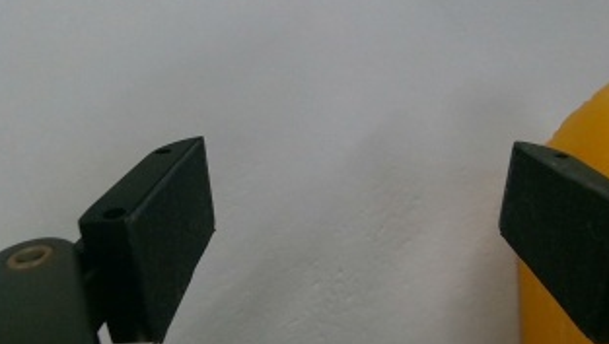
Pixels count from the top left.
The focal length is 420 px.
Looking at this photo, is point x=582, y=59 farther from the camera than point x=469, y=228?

yes

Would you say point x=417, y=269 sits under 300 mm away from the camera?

yes

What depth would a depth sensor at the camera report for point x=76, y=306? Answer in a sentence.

Its depth is about 62 mm.

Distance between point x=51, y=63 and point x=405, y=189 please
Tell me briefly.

Estimated: 159 mm.

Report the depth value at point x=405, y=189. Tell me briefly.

162 mm from the camera.

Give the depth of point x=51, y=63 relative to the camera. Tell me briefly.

188 mm.

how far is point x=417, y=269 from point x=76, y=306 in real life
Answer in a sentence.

I'd say 116 mm.

